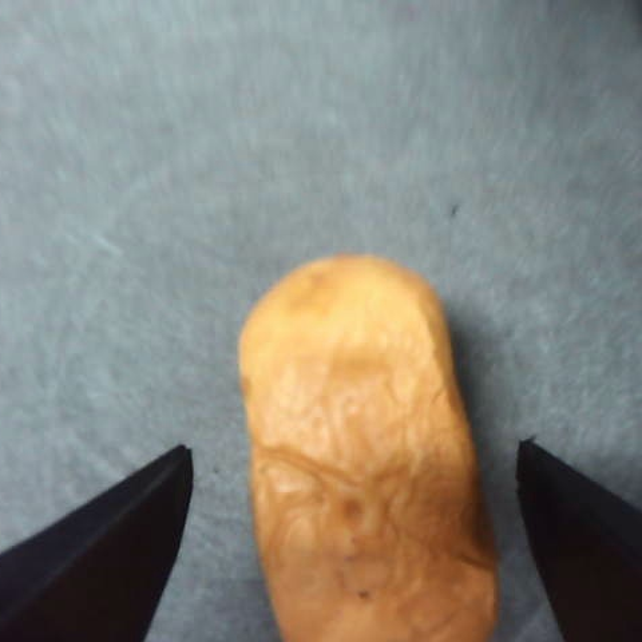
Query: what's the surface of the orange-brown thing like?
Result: wrinkled and creased
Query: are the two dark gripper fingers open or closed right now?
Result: open, spread apart
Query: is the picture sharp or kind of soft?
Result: it's a bit soft and blurry overall.
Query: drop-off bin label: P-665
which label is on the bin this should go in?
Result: it should go in the bin labelled P-665.
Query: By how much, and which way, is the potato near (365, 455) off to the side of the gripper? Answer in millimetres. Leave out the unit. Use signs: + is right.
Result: 1
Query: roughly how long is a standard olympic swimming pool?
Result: 50 metres
